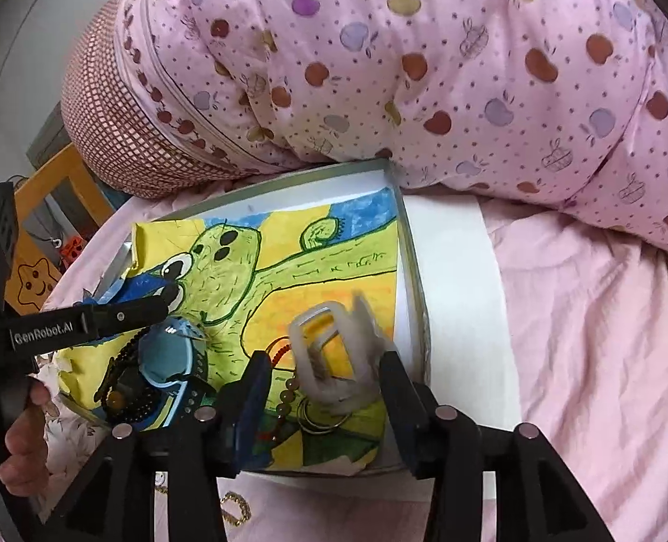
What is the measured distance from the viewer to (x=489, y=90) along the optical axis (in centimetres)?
12.6

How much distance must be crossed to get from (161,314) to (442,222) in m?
0.23

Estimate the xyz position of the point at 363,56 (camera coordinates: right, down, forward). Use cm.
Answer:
(2.0, -13.5, 14.5)

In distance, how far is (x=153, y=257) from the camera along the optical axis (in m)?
0.32

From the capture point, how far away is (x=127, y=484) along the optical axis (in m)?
0.04

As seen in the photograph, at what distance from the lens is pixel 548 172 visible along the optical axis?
0.492 ft

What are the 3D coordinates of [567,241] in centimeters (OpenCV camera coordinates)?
(19.3, -2.7, 18.2)

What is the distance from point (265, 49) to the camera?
0.16 m

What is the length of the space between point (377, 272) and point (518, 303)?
0.11 metres

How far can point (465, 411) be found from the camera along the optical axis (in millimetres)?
137

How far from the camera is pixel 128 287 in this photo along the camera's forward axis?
0.30 meters

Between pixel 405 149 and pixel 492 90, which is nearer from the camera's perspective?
pixel 492 90

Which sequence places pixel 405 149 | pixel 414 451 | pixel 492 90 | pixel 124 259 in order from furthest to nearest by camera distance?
1. pixel 124 259
2. pixel 405 149
3. pixel 492 90
4. pixel 414 451

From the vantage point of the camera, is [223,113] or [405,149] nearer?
[405,149]

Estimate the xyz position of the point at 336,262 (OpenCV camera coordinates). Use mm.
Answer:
(2, -7, 231)

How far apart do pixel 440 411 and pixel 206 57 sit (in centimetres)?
28.0

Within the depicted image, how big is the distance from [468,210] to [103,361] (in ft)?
1.31

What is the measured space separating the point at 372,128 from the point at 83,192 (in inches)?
22.64

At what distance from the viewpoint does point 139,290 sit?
0.29 metres

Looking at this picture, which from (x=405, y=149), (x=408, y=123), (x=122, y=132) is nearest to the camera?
(x=408, y=123)

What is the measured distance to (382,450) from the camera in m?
0.13

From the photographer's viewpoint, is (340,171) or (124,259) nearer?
(340,171)

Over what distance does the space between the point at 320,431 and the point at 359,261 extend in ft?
0.42
